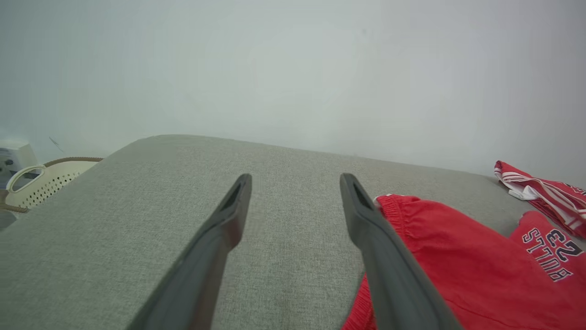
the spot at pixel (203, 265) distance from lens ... 6.4 centimeters
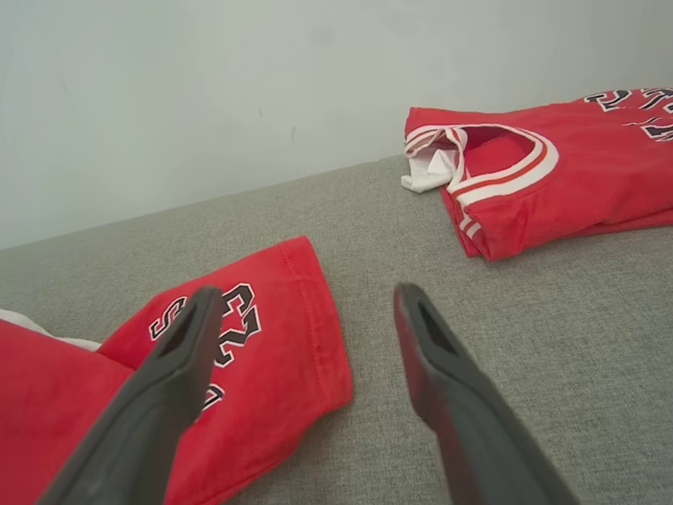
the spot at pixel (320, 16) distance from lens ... 46.1 centimeters
